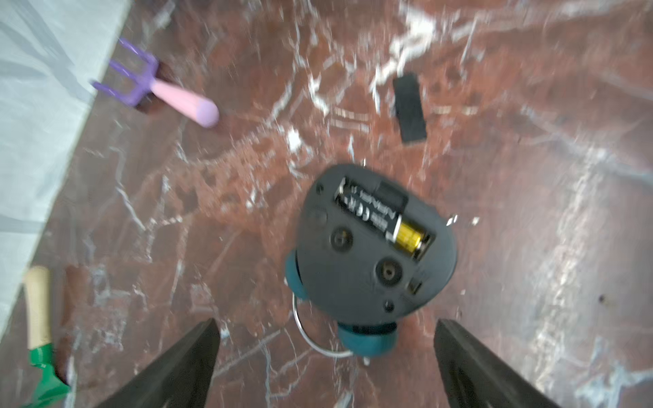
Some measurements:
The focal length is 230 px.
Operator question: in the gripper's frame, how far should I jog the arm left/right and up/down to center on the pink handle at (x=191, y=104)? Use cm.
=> 13.7 cm left, 6.6 cm up
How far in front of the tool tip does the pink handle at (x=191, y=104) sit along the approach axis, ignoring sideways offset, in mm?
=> 191 mm
